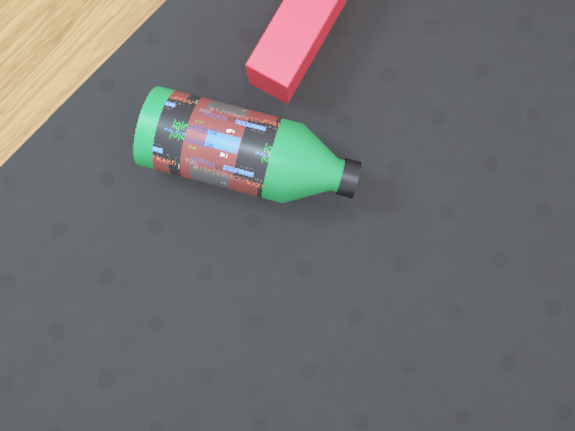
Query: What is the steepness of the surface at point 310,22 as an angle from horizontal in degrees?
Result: 0°
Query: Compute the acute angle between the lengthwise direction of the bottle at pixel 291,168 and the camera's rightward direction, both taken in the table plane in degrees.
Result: 15°
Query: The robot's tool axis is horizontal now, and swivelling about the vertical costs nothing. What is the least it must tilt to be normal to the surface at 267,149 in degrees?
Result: 89°
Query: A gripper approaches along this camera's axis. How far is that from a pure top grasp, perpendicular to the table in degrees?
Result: 3°
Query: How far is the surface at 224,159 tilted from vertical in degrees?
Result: 63°
